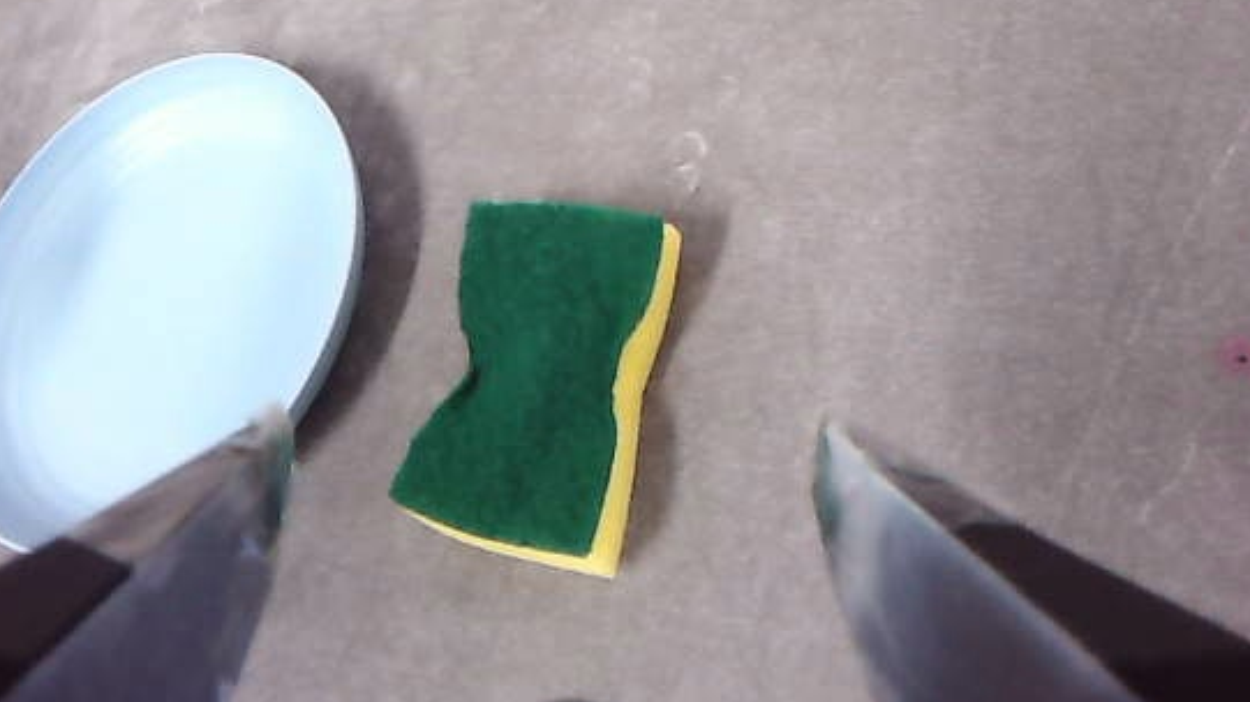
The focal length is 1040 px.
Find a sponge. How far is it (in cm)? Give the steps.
Position in the image: (518, 467)
Opposite edges: (500, 551), (569, 204)
Apparent size = √((569 − 500)² + (551 − 204)²) = 354 px
Actual size ≈ 10.3 cm
Distance = focal length × actual size ÷ apparent size = 1040 × 10.3 ÷ 354 = 30.3 cm
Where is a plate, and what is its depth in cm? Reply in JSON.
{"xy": [158, 282], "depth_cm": 42.3}
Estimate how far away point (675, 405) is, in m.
0.32
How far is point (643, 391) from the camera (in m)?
0.32
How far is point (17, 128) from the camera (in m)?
0.52
